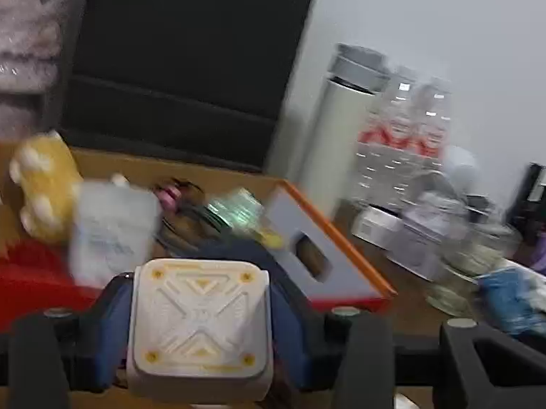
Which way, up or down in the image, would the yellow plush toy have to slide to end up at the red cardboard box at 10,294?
Down.
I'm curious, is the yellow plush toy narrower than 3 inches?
Yes.
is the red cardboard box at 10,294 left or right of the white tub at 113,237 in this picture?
Left.
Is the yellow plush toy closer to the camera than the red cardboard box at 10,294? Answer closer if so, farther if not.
Farther.
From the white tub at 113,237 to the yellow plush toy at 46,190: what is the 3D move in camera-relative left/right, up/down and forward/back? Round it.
Left by 3 inches, up by 1 inch, forward by 2 inches.
